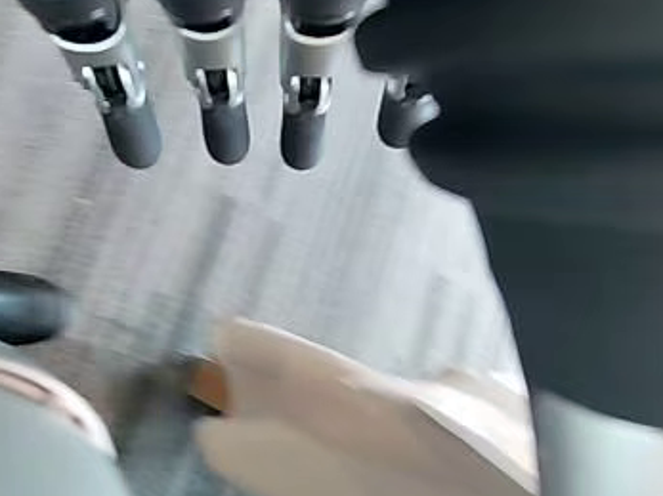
the spot at pixel (384, 254) depth:
0.815 metres
the spot at pixel (39, 296) depth estimate:
0.543 metres
depth at the spot at pixel (52, 6):
0.102 metres
